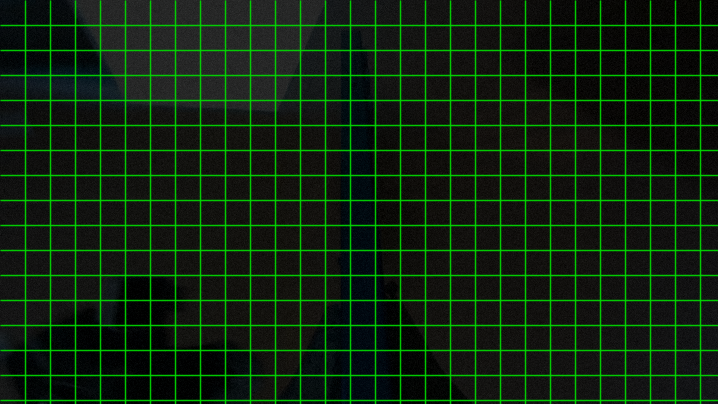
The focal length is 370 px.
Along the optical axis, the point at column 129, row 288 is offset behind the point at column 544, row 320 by 8.3cm.
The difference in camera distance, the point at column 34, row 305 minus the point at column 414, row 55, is 37.4cm.
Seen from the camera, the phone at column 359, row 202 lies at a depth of 8.7cm.
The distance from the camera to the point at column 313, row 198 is 61.8cm.
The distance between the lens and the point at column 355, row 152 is 9.8cm.
